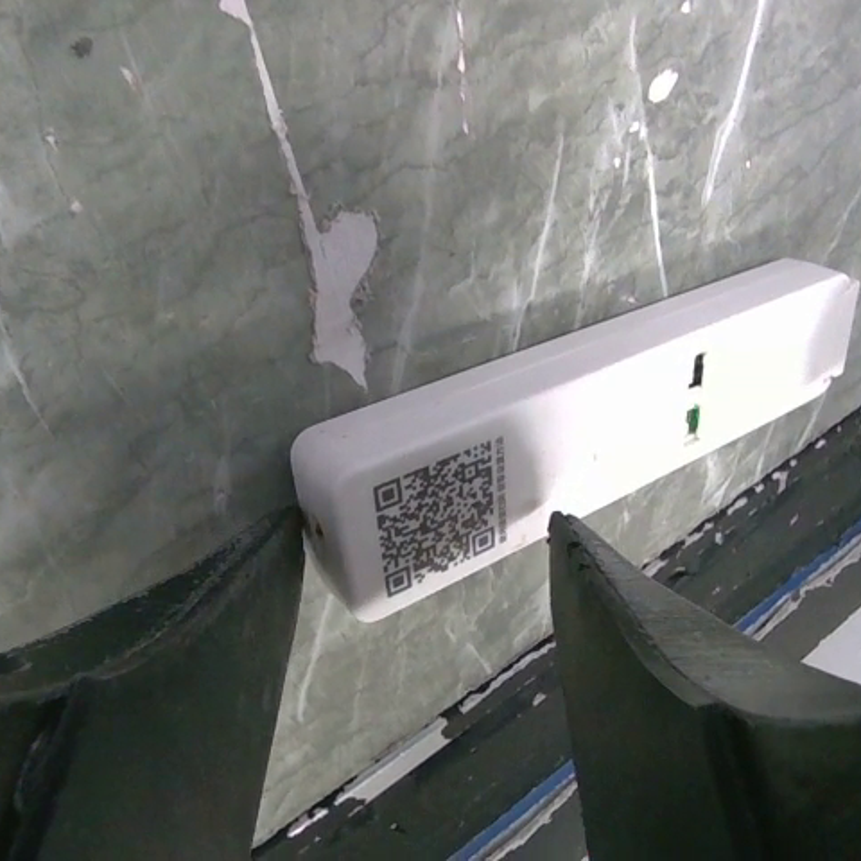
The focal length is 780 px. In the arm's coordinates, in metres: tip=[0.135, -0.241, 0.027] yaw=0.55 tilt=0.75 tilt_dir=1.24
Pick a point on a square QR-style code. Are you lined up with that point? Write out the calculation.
Square QR-style code: pixel (438, 506)
Where the gripper would land if it went straight down: (423, 526)
Offset right in the image ~ -0.001 m
Offset up in the image ~ 0.006 m
Image right, in the arm's axes = (cos(yaw), sin(yaw)) = (cos(0.55), sin(0.55)) = (0.853, 0.523)
Image up, in the arm's axes = (-sin(yaw), cos(yaw)) = (-0.523, 0.853)
Move = offset right * image right + offset up * image up = -0.001 * (0.853, 0.523) + 0.006 * (-0.523, 0.853) = (-0.004, 0.005) m
Target = tip + move = (0.135, -0.241) + (-0.004, 0.005) = (0.131, -0.236) m
Length of the move = sqrt((-0.004)**2 + 0.005**2) = 0.006 m
Lined up (within 0.02 m)? 0.006 < 0.02, so yes
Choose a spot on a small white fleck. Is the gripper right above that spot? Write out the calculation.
Small white fleck: pixel (660, 88)
Where the gripper would land if it went straight down: (423, 526)
Offset right in the image ~ 0.068 m
Offset up in the image ~ 0.077 m
Image right, in the arm's axes = (cos(yaw), sin(yaw)) = (cos(0.55), sin(0.55)) = (0.853, 0.523)
Image up, in the arm's axes = (-sin(yaw), cos(yaw)) = (-0.523, 0.853)
Move = offset right * image right + offset up * image up = 0.068 * (0.853, 0.523) + 0.077 * (-0.523, 0.853) = (0.018, 0.101) m
Target = tip + move = (0.135, -0.241) + (0.018, 0.101) = (0.153, -0.140) m
Length of the move = sqrt(0.018**2 + 0.101**2) = 0.103 m
Lined up (within 0.02 m)? 0.103 >= 0.02, so no
